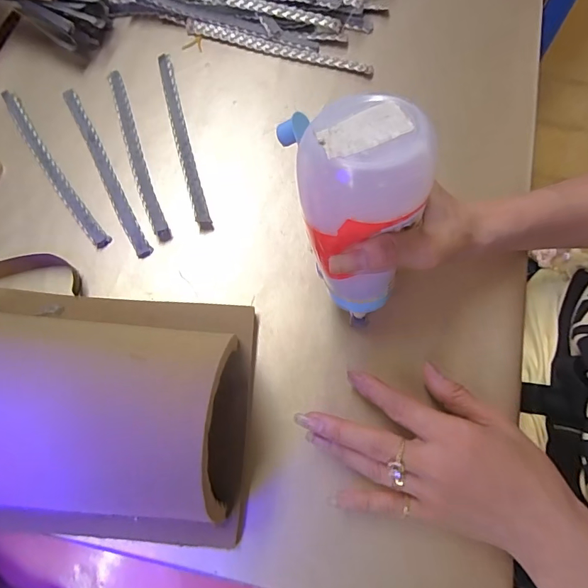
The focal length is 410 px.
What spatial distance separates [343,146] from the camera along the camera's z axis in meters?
0.185

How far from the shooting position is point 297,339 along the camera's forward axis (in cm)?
31.2

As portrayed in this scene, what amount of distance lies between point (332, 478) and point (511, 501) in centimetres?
10.5

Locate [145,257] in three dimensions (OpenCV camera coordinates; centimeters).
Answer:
(-12.3, -3.0, 33.2)

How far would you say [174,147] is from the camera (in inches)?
14.30

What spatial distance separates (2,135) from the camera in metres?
0.363

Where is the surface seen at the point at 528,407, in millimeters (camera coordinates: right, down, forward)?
(179, 87, 325)

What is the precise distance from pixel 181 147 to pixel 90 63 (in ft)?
0.483

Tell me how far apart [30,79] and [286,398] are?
0.389m

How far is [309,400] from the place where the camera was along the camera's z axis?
29.7cm

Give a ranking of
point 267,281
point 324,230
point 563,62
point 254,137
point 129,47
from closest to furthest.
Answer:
point 324,230
point 267,281
point 254,137
point 129,47
point 563,62

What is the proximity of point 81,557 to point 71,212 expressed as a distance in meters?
0.258

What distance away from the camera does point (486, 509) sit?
0.241 metres

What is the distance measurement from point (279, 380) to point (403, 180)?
0.173 metres

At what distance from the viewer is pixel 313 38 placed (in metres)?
0.411

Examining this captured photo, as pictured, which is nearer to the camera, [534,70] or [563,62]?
[534,70]

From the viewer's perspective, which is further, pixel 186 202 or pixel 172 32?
pixel 172 32

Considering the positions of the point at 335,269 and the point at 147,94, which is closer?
the point at 335,269

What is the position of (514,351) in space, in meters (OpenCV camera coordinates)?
(0.170, 0.044, 0.327)

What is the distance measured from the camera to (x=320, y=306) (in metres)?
0.321

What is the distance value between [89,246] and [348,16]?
34.1 centimetres

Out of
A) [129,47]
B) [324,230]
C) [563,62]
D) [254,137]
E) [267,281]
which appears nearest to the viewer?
[324,230]

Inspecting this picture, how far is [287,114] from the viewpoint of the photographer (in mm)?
385
